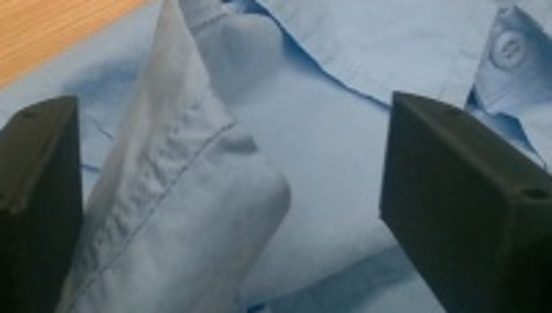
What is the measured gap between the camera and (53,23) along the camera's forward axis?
0.687 ft

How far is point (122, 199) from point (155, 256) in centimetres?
1.1

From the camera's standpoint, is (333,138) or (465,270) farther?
(333,138)

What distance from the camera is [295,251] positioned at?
15.5cm

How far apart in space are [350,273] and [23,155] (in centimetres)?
11.1

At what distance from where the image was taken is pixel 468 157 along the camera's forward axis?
8.5 centimetres

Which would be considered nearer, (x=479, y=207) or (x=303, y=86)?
(x=479, y=207)

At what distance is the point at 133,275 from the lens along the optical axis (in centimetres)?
8.1

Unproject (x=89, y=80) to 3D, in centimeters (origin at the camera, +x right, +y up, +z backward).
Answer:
(-5.9, 2.3, -17.9)

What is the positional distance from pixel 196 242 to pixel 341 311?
93 mm

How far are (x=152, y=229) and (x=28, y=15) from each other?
0.16 m

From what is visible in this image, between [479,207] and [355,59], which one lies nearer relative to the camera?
[479,207]

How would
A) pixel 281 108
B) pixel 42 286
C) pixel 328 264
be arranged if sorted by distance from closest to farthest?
1. pixel 42 286
2. pixel 328 264
3. pixel 281 108

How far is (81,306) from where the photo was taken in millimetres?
84

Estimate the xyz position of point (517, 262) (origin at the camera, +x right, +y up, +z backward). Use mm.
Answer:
(28, -12, -78)

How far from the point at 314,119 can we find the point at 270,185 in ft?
0.36

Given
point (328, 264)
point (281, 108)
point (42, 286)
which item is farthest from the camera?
point (281, 108)

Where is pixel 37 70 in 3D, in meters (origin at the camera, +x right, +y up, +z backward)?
(-0.076, 0.027, -0.178)

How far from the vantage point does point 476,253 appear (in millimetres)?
83

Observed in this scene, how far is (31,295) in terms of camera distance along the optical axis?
71 mm

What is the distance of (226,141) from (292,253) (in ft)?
0.27

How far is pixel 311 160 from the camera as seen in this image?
181mm

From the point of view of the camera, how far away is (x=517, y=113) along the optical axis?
19.5cm
